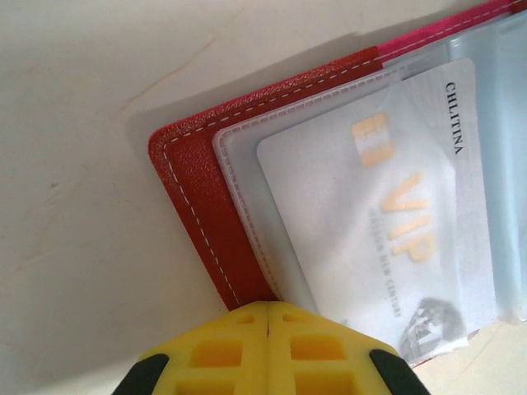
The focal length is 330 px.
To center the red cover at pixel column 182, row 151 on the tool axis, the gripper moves 0.8 in to the left and 2.0 in up.
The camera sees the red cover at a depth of 2.8 in.
